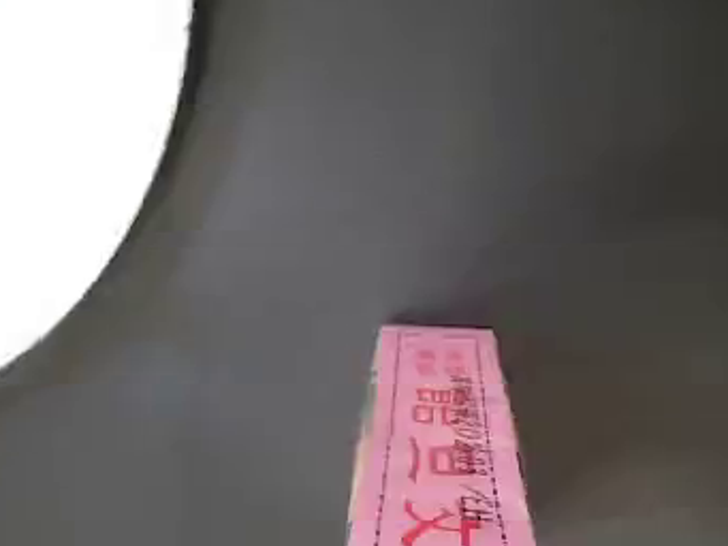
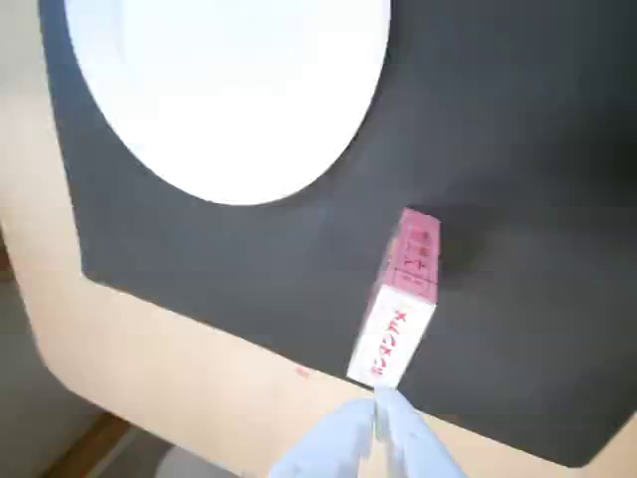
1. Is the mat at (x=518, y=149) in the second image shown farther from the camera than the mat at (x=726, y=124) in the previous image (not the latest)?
Yes
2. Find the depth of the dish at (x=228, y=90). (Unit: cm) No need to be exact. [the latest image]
24
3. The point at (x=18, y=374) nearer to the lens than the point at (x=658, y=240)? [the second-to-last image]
No
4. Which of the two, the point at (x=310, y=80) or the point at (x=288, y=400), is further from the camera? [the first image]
point at (x=288, y=400)
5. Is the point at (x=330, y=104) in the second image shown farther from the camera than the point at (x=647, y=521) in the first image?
Yes
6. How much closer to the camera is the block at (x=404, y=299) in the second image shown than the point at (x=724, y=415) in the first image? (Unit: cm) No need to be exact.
6
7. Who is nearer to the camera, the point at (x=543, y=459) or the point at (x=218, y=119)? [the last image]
point at (x=218, y=119)
